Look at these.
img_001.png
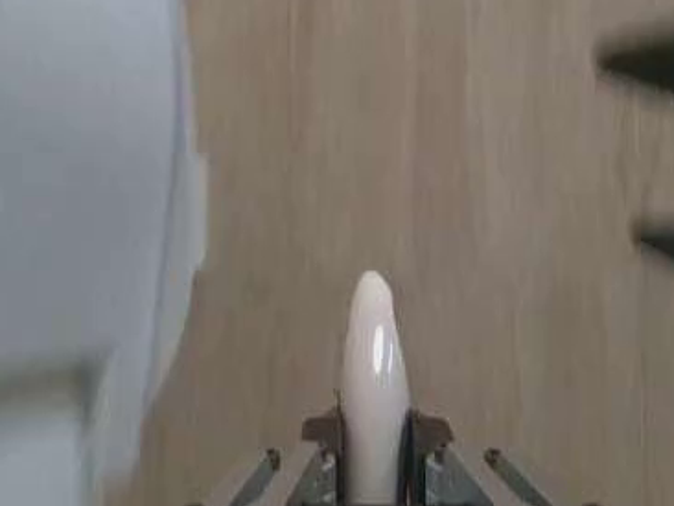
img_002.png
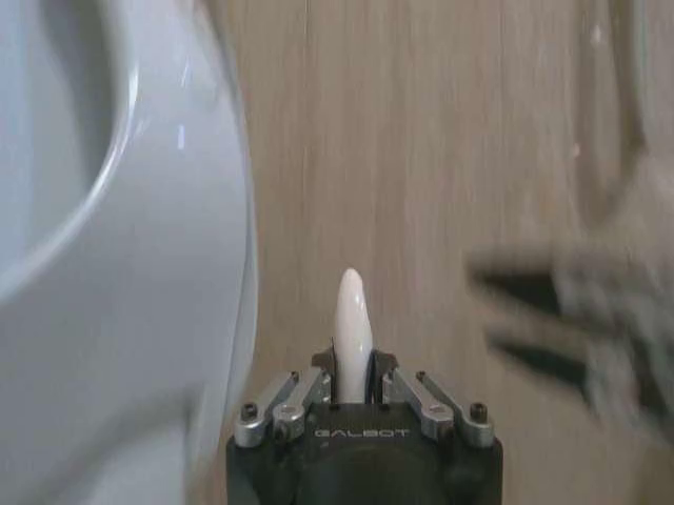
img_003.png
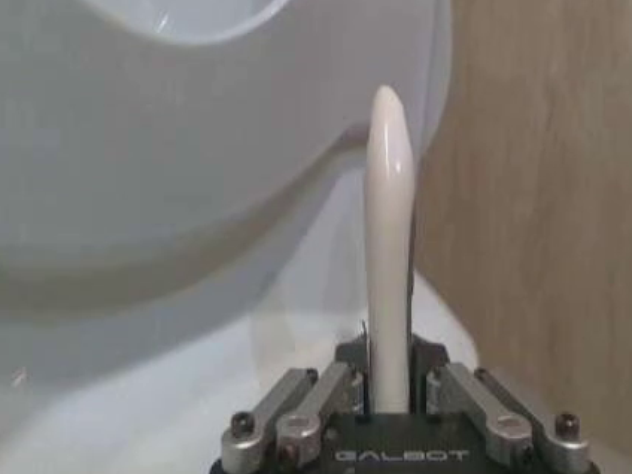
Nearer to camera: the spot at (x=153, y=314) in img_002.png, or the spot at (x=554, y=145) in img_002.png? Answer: The spot at (x=153, y=314) in img_002.png.
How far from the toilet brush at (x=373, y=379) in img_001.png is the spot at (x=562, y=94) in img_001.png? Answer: 13.6 inches.
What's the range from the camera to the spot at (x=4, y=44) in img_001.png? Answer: 7.8 inches.
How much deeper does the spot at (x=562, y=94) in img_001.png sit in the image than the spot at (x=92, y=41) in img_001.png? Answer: 9.3 inches.
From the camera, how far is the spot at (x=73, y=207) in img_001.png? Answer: 8.7 inches.
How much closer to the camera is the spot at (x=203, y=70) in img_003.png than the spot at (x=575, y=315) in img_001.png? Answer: 9.5 inches.
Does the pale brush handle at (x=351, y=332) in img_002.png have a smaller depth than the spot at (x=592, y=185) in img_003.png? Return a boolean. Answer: True
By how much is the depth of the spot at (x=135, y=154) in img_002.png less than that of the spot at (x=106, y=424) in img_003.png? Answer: 1.2 inches.
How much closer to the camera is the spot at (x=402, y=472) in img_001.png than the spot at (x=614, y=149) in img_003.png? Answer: 12.1 inches.
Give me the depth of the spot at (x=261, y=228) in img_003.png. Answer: 10.3 inches.
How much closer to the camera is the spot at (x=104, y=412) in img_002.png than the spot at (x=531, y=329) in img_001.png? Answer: 11.5 inches.
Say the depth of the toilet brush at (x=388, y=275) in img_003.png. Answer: 7.2 inches.
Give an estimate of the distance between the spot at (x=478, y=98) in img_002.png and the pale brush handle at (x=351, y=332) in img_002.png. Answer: 15.4 inches.
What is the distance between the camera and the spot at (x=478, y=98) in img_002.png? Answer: 18.7 inches.
